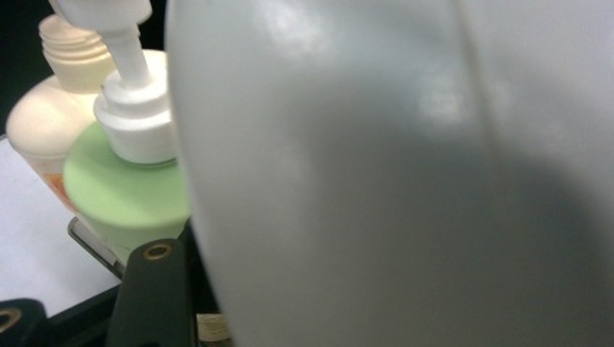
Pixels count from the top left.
* **proximity winner the spot at [80, 78] vs the spot at [83, 265]:** The spot at [80, 78]
* **the spot at [18, 268] vs the spot at [35, 107] farther:** The spot at [18, 268]
* **measured distance the spot at [83, 265] to the spot at [18, 268]:** 2.1 inches
* **proximity winner the spot at [61, 145] vs the spot at [71, 214]:** The spot at [61, 145]
* **depth of the spot at [83, 263]:** 11.2 inches
* **point-to-point distance the spot at [83, 263]–the spot at [71, 214]:** 2.4 inches
